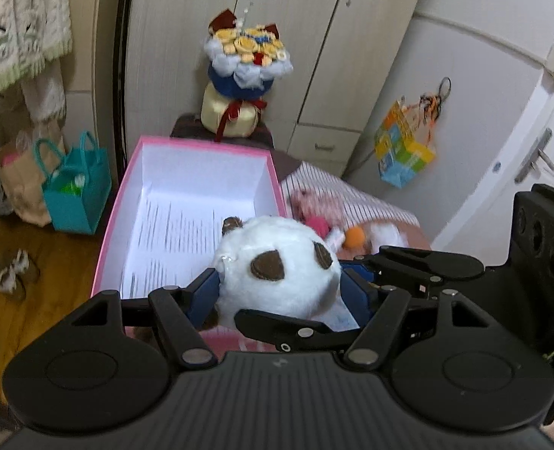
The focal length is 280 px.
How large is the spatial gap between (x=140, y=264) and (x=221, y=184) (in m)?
0.186

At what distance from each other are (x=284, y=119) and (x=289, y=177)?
0.632 meters

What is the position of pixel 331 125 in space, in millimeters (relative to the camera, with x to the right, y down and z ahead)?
(244, -442, 1187)

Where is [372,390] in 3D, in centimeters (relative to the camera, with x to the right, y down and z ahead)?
(2.0, 3.6, 5.0)

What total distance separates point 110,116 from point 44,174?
0.467m

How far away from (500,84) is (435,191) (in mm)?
429

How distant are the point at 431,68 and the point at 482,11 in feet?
1.094

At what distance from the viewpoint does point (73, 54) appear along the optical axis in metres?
0.725

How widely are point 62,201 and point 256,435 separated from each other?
0.991 meters

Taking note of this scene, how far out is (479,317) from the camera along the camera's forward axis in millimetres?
69

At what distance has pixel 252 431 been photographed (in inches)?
1.62

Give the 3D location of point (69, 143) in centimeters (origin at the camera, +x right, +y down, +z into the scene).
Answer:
(-95.8, -35.8, 100.5)

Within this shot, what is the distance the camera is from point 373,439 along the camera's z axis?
3.7 cm

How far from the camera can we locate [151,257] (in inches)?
14.57

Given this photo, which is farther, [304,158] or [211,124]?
[304,158]

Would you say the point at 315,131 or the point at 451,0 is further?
the point at 315,131

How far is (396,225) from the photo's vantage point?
59.3cm

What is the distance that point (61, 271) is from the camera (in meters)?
0.907

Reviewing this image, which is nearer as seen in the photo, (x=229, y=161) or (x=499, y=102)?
(x=229, y=161)

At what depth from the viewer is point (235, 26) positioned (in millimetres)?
654

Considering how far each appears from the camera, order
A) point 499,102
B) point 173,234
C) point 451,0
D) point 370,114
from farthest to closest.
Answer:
point 370,114
point 451,0
point 499,102
point 173,234

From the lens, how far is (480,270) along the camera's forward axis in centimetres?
15.3

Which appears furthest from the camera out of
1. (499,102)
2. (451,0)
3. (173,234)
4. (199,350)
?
(451,0)
